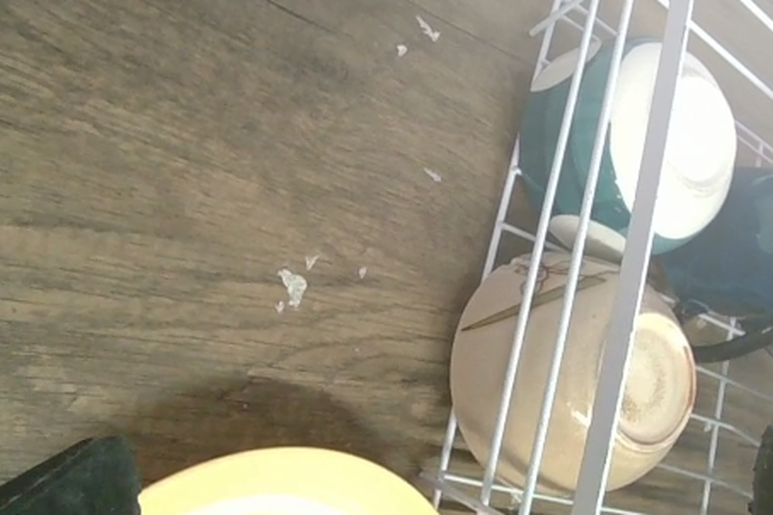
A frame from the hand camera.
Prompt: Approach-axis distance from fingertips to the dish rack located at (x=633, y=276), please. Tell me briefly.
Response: 12.5 cm ahead.

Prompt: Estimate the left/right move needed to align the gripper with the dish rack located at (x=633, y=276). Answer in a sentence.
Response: It's 6.4 cm right.

